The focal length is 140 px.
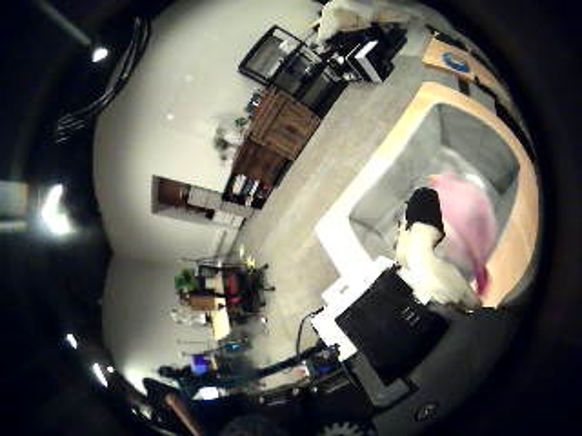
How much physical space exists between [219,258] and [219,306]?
241.5 cm

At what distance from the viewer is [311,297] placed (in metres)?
1.285

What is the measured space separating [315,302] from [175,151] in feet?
9.363

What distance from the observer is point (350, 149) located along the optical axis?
1.303 metres

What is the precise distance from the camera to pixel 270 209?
2.425 meters

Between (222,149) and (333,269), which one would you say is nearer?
(333,269)

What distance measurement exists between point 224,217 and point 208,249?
1.161m

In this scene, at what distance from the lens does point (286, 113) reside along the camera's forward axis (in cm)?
160.1

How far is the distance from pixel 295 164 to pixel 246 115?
1.089 meters

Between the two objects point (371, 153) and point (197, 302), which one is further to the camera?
point (197, 302)

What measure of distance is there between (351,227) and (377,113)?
1.574 metres

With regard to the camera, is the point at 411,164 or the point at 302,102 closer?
the point at 411,164

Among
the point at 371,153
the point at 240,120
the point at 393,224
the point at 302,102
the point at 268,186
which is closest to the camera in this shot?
the point at 393,224

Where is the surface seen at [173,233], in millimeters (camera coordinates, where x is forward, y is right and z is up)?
(2596, -2717, -446)

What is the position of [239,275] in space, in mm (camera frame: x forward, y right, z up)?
(2073, -831, -1002)

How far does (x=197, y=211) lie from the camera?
2810 mm

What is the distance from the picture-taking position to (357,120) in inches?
50.14

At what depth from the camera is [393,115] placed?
2.999ft

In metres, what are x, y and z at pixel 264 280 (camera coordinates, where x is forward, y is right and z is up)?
(2.062, -0.402, -1.067)

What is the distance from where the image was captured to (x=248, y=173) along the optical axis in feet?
6.828

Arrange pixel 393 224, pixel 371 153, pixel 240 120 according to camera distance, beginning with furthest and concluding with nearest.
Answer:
pixel 240 120
pixel 371 153
pixel 393 224

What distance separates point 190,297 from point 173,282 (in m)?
2.133

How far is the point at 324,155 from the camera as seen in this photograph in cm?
161.5
